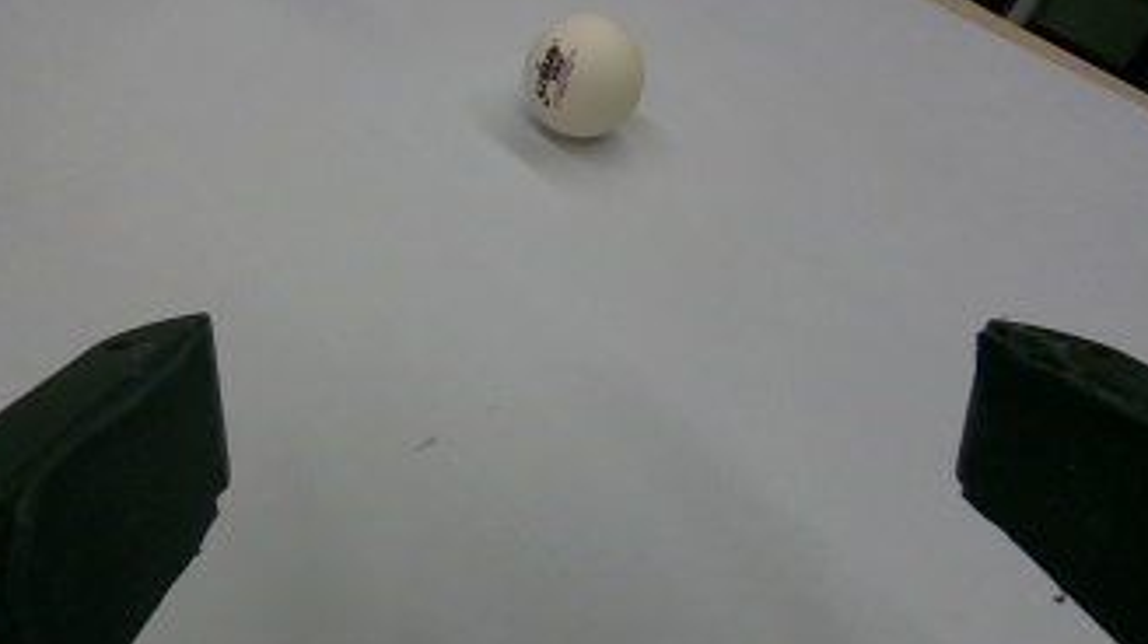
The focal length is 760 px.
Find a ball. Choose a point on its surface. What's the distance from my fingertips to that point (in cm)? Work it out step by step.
Where the fingertips would meet: at (587, 341), depth ≈ 11.2 cm
Ball: at (582, 75), depth ≈ 23.6 cm
Ahead = object depth - fingertip depth = 23.6 - 11.2 = 12.4 cm
Right of the fingertips ≈ 0.8 cm
Down from the fingertips ≈ -7.5 cm
Total distance = √(ahead² + right² + down²) = √(12.4² + 0.8² + (-7.5)²) = 14.5 cm
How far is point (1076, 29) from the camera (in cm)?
137.8
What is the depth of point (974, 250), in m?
0.264
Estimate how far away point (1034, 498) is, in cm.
8.0
